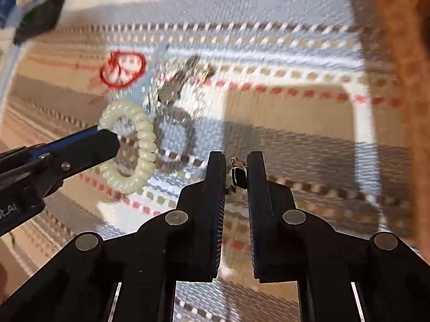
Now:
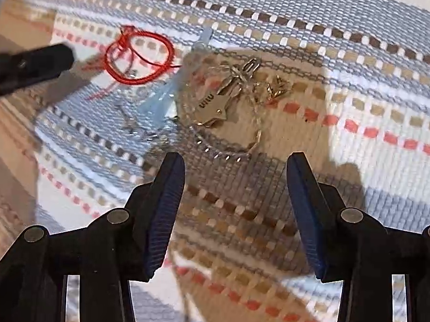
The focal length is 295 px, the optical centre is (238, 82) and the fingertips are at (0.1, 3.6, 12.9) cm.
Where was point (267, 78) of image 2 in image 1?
[204, 66]
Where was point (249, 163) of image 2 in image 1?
[195, 125]
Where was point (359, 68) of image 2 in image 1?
[265, 46]
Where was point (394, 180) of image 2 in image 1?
[299, 122]
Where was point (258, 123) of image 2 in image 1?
[198, 97]
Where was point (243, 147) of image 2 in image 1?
[189, 114]
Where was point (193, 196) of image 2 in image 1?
[162, 156]
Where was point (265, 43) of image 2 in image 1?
[202, 44]
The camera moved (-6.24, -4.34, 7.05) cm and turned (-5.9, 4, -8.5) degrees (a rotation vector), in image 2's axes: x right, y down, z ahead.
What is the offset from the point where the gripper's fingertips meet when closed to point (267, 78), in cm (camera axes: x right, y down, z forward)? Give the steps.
Match in image 1: (204, 66)
Lens distortion: small
With the camera's turn undone = (204, 66) rotated by (5.9, -4, 8.5) degrees = (188, 28)
Shift in x = 188 − 267 = -79 px
Pixels from centre = 188 − 238 = -50 px
Depth = (focal length × move right − pixels from centre × move ahead) ÷ shift = (295 × (-6.24) − (-50) × 7.05) ÷ (-79) = (-1840.8 − (-352.5)) ÷ (-79) = -1488.3 ÷ (-79) = 18.8 cm
Right of the camera = (x − centre x) × depth ÷ focal length = (267 − 238) × 18.8 ÷ 295 = 1.8 cm
Down from the camera = (y − centre y) × depth ÷ focal length = (78 − 82) × 18.8 ÷ 295 = -0.3 cm
Offset = (right, down, depth) − fingertips = (1.8, -0.3, 18.8) − (0.1, 3.6, 12.9) = (1.7, -3.9, 5.9) cm
Between the fingers? no
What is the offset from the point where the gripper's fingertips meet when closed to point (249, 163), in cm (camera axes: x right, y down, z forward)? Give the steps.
Match in image 1: (195, 125)
Lens distortion: small
With the camera's turn undone = (195, 125) rotated by (5.9, -4, 8.5) degrees = (171, 86)
Shift in x = 171 − 249 = -78 px
Pixels from centre = 171 − 238 = -67 px
Depth = (focal length × move right − pixels from centre × move ahead) ÷ shift = (295 × (-6.24) − (-67) × 7.05) ÷ (-78) = (-1840.8 − (-472.35)) ÷ (-78) = -1368.45 ÷ (-78) = 17.5 cm
Right of the camera ≈ 0.6 cm
Down from the camera ≈ 5.0 cm
Offset = (right, down, depth) − fingertips = (0.6, 5.0, 17.5) − (0.1, 3.6, 12.9) = (0.5, 1.4, 4.6) cm
Between the fingers? no
